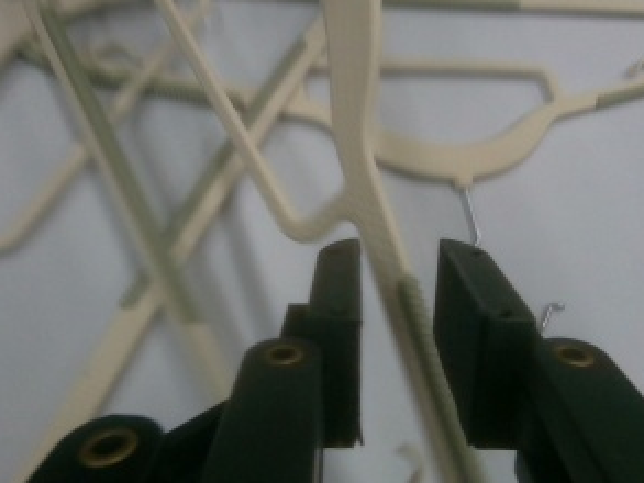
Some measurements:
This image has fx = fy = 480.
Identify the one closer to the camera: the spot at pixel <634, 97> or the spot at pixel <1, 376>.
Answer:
Looks like the spot at pixel <1, 376>.
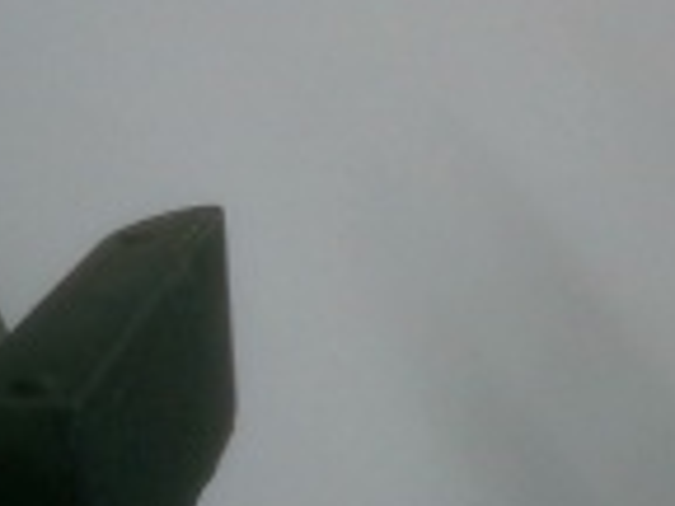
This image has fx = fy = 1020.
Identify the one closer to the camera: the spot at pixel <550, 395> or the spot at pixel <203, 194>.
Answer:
Looks like the spot at pixel <550, 395>.
